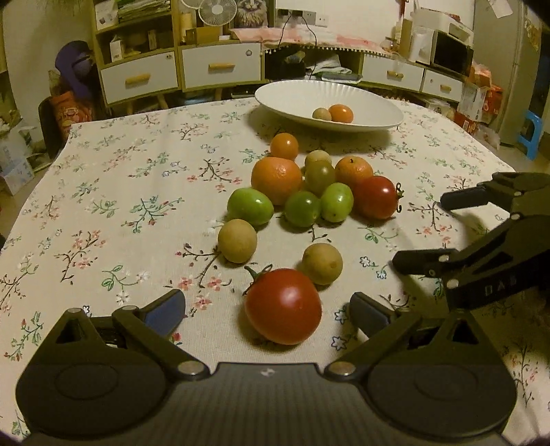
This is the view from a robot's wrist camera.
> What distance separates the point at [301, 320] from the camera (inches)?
4.7 in.
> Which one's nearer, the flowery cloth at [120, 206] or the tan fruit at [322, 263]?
the tan fruit
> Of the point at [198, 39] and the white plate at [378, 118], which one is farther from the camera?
the point at [198, 39]
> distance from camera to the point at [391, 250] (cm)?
Around 17.7 cm.
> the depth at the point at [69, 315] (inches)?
The depth is 2.9 in.
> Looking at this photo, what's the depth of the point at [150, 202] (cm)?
Close to 21.2 cm.
